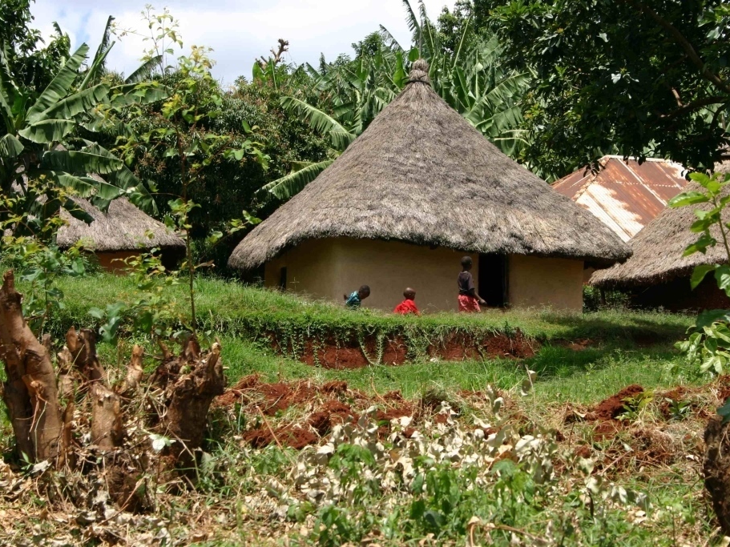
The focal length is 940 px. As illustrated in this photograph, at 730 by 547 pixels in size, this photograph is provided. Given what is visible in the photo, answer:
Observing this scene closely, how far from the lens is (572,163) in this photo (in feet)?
38.3

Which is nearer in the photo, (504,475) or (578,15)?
(504,475)

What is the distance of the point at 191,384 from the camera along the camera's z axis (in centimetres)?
495

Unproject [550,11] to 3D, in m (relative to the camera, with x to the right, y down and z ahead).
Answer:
(2.10, -2.98, 10.61)

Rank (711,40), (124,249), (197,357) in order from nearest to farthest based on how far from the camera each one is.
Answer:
(197,357) → (711,40) → (124,249)

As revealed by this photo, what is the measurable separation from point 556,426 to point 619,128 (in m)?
6.18

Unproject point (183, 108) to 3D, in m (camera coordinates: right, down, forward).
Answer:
(-1.12, -1.02, 5.81)

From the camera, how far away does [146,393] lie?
5115 millimetres

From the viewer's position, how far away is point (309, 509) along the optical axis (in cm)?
445

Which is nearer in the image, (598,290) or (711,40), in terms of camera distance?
(711,40)

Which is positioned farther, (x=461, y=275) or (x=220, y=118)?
(x=220, y=118)

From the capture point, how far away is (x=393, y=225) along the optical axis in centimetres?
1289

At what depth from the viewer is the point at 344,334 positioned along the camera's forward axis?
32.9ft

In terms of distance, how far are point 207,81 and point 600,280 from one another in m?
12.7

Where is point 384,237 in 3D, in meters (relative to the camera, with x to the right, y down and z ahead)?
(0.26, -0.49, 12.80)

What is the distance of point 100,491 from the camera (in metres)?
4.60

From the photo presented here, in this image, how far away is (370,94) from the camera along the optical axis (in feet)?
63.8

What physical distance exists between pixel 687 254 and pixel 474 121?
49.4 ft

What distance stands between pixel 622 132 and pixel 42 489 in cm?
786

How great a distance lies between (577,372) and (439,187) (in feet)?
20.0

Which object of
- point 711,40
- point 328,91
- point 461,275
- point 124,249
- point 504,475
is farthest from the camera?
point 328,91

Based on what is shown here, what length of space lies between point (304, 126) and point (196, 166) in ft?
48.0

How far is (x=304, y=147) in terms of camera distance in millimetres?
19839
